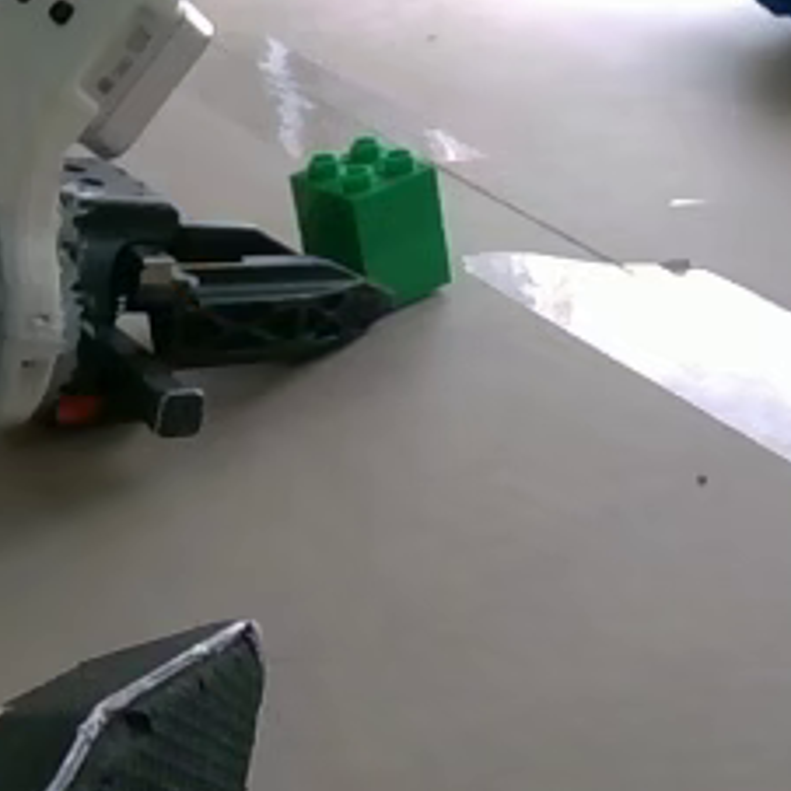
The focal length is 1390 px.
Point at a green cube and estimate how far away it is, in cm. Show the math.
Pixel: (365, 201)
Edges: (357, 142), (380, 284)
Apparent span = √((380 − 357)² + (284 − 142)²) = 144 px
Real span ≈ 4.0 cm
Distance from the camera = focal length × real span / apparent span = 1390 × 4.0 / 144 = 38.6 cm
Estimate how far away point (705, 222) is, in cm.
45.4
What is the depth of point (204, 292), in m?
0.358
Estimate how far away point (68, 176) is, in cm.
35.2
